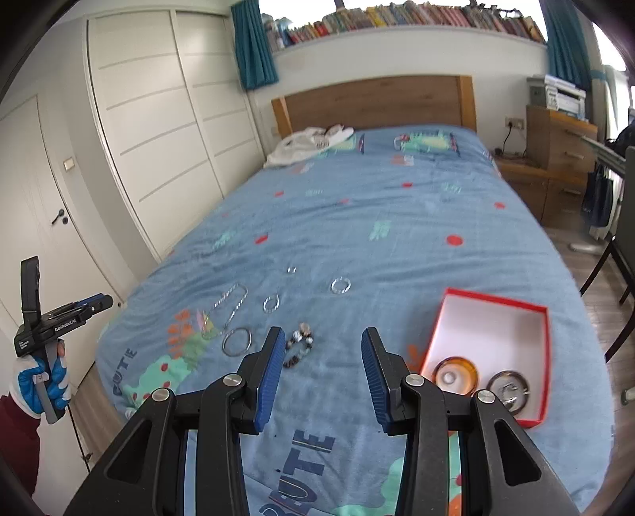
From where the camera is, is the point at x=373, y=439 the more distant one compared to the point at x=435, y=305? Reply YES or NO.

NO

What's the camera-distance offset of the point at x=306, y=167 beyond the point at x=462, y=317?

Approximately 35.9 inches

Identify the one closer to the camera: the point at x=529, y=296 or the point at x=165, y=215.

The point at x=529, y=296

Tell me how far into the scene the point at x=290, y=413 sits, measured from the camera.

Approximately 12.7 inches

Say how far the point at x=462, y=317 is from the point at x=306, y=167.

Approximately 46.3 inches

